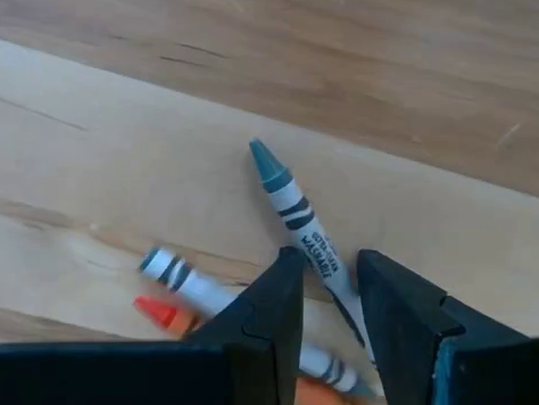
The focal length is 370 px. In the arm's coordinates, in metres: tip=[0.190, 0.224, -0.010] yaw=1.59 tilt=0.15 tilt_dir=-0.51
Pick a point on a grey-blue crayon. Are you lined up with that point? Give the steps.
Grey-blue crayon: at (292, 212)
Spot straight below the gripper: (337, 262)
Offset right in the image: about -0.013 m
Offset up in the image: about 0.020 m
Image right, in the arm's axes = (cos(yaw), sin(yaw)) = (cos(1.59), sin(1.59)) = (-0.019, 1.000)
Image up, in the arm's axes = (-sin(yaw), cos(yaw)) = (-1.000, -0.019)
Move = offset right * image right + offset up * image up = -0.013 * (-0.019, 1.000) + 0.020 * (-1.000, -0.019) = (-0.020, -0.013) m
Goal = tip + move = (0.190, 0.224) + (-0.020, -0.013) = (0.170, 0.211) m
Length of the move = sqrt((-0.020)^2 + (-0.013)^2) = 0.024 m
Lined up (within 0.02 m)? 0.024 >= 0.02, so no
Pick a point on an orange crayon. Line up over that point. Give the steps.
Orange crayon: at (157, 310)
Spot straight below the gripper: (337, 262)
Offset right in the image: about -0.057 m
Offset up in the image: about -0.019 m
Image right, in the arm's axes = (cos(yaw), sin(yaw)) = (cos(1.59), sin(1.59)) = (-0.019, 1.000)
Image up, in the arm's axes = (-sin(yaw), cos(yaw)) = (-1.000, -0.019)
Move = offset right * image right + offset up * image up = -0.057 * (-0.019, 1.000) + (-0.019) * (-1.000, -0.019) = (0.020, -0.057) m
Goal = tip + move = (0.190, 0.224) + (0.020, -0.057) = (0.210, 0.167) m
Length of the move = sqrt(0.020^2 + (-0.057)^2) = 0.060 m
Lined up before the move (within 0.02 m)? 0.060 >= 0.02, so no
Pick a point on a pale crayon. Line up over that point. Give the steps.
Pale crayon: at (172, 269)
Spot straight below the gripper: (337, 262)
Offset right in the image: about -0.050 m
Offset up in the image: about -0.002 m
Image right, in the arm's axes = (cos(yaw), sin(yaw)) = (cos(1.59), sin(1.59)) = (-0.019, 1.000)
Image up, in the arm's axes = (-sin(yaw), cos(yaw)) = (-1.000, -0.019)
Move = offset right * image right + offset up * image up = -0.050 * (-0.019, 1.000) + (-0.002) * (-1.000, -0.019) = (0.003, -0.050) m
Goal = tip + move = (0.190, 0.224) + (0.003, -0.050) = (0.193, 0.174) m
Length of the move = sqrt(0.003^2 + (-0.050)^2) = 0.050 m
Lined up before the move (within 0.02 m)? 0.050 >= 0.02, so no
